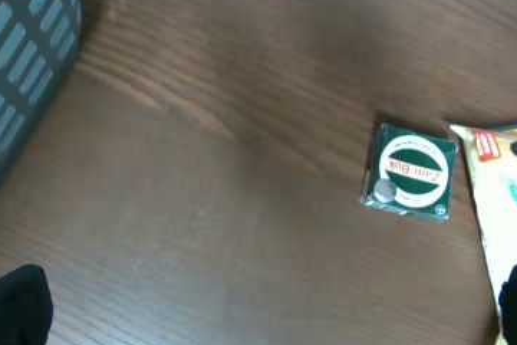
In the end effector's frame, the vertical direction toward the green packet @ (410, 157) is down.
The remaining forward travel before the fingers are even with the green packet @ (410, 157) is 0.242 m.
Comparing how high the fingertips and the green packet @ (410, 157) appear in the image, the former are lower.
